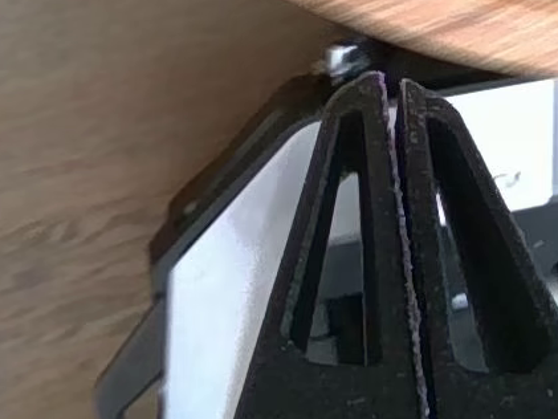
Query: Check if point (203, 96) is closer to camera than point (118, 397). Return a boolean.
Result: false
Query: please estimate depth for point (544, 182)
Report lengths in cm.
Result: 58.2 cm
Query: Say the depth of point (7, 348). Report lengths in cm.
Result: 89.9 cm
